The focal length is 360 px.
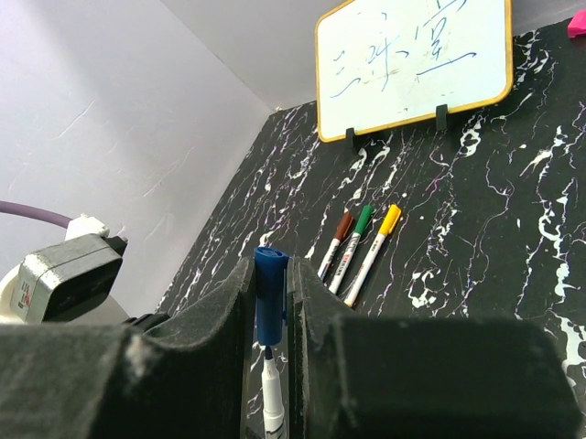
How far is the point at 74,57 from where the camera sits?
0.680 metres

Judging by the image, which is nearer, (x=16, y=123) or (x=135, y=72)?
(x=16, y=123)

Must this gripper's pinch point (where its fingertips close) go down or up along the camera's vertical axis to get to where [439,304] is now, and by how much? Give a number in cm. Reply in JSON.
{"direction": "down", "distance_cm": 6.1}

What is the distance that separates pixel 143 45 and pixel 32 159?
320 mm

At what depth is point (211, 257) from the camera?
2.347 ft

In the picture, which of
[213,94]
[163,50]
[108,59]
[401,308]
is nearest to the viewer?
[401,308]

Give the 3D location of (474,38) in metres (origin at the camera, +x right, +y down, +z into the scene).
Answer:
(0.212, -0.215, 0.416)

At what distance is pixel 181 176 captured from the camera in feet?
2.680

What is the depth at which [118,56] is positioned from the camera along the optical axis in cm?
72.5

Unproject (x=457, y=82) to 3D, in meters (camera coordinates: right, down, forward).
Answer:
(0.198, -0.169, 0.432)

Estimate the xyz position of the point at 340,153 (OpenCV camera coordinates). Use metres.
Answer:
(0.078, -0.117, 0.605)

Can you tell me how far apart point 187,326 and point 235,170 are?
2.747ft

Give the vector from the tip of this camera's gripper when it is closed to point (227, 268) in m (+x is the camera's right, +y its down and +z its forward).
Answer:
(-0.111, 0.065, 0.502)

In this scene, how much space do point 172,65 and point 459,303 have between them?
0.752 metres

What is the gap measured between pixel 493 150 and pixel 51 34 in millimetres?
766

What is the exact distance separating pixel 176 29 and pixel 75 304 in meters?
0.775

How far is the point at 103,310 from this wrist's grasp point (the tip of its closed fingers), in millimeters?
126

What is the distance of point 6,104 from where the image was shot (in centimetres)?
62.5

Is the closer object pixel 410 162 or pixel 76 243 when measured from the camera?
pixel 76 243

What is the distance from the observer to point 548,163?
345 mm

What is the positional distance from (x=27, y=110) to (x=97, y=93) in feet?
0.404

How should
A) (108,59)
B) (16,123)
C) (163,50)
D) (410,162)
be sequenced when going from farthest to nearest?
(163,50)
(108,59)
(16,123)
(410,162)

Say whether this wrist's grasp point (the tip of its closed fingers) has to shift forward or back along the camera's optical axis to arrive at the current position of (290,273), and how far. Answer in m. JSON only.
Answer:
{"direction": "back", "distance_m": 0.029}

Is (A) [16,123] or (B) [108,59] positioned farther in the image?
(B) [108,59]

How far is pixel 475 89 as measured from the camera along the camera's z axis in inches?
16.34

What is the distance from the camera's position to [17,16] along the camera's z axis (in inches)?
24.70

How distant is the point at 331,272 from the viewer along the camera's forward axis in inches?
18.29
